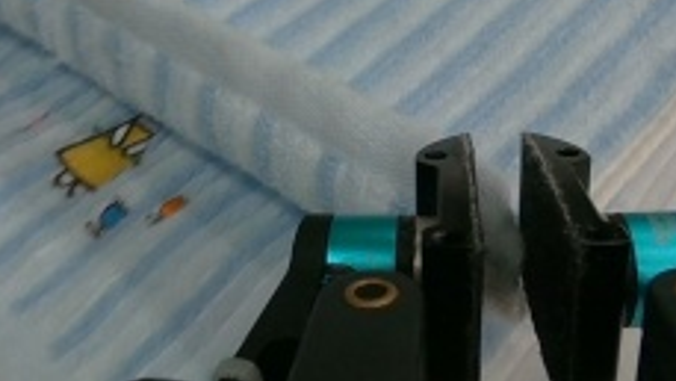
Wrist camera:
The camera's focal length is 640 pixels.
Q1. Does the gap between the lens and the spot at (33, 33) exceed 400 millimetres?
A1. no

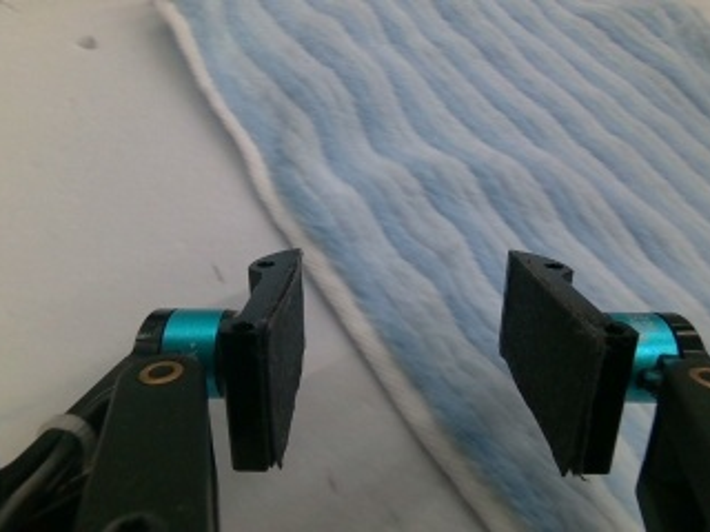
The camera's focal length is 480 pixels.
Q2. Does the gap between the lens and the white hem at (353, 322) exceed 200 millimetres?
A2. no

